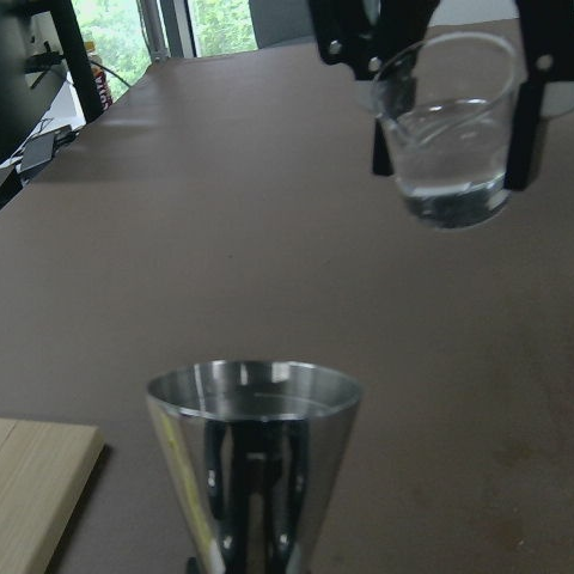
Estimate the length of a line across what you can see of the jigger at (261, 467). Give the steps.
True size: about 3.7 cm
Opposite edges: (168, 467), (339, 467)
Size in the image = 339 - 168 = 171 px
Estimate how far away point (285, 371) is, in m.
0.151
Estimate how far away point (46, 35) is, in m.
1.005
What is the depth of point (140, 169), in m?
0.767
